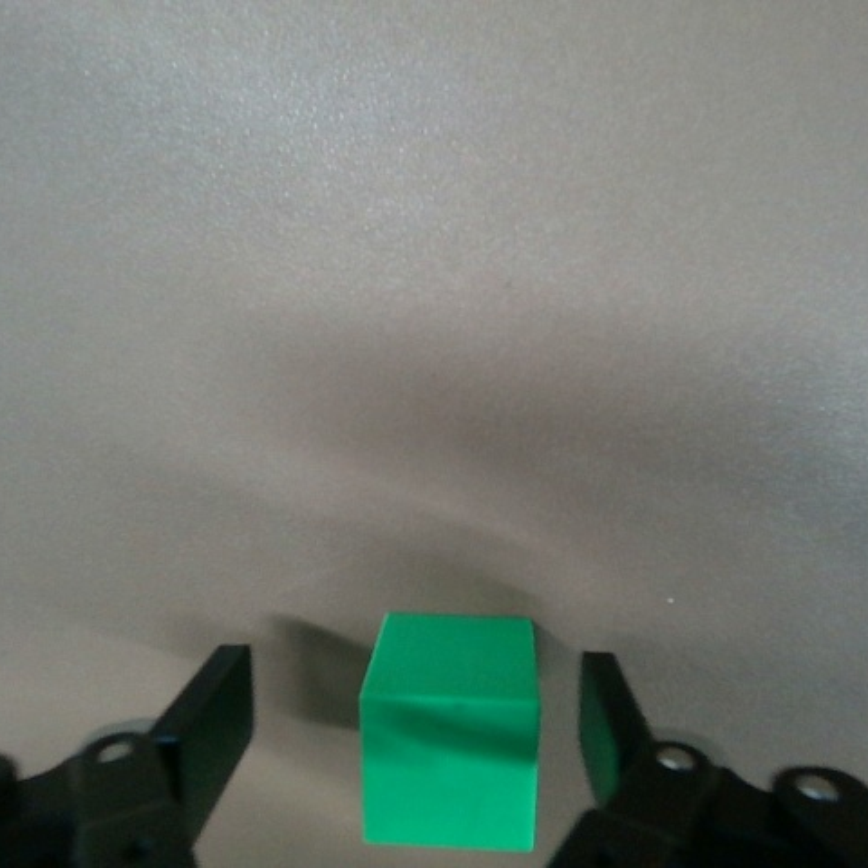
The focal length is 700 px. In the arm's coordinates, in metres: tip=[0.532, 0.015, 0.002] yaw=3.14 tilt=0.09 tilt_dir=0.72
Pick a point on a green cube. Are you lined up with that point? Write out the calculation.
Green cube: pixel (449, 762)
Where the gripper would land: (415, 706)
Error right in the picture ≈ 0.011 m
Error up in the picture ≈ 0.008 m (measured in the arm's xy plane; from this camera angle, the point appears below the landing spot)
Picture right, in the arm's axes = (cos(yaw), sin(yaw)) = (cos(3.14), sin(3.14)) = (-1.000, 0.002)
Picture up, in the arm's axes = (-sin(yaw), cos(yaw)) = (-0.002, -1.000)
Move = error right × picture right + error up × picture up = 0.011 × (-1.000, 0.002) + 0.008 × (-0.002, -1.000) = (-0.011, -0.008) m
New position = tip + move = (0.532, 0.015) + (-0.011, -0.008) = (0.521, 0.007) m
Distance to move = √((-0.011)² + (-0.008)²) = 0.014 m
Lined up (within 0.02 m)? 0.014 < 0.02, so yes
